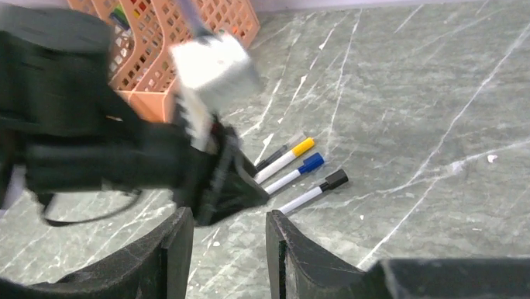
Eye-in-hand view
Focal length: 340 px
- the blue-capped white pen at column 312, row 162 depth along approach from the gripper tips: 7.9 in
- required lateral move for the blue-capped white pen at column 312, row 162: right
